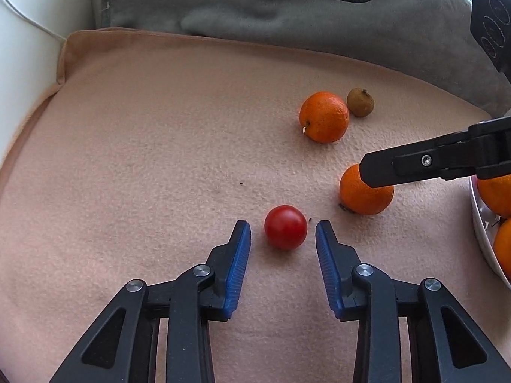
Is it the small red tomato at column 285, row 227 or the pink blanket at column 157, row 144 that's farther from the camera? the pink blanket
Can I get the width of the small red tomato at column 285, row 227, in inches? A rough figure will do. ~1 inch
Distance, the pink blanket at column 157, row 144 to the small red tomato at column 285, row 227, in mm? ~108 millimetres
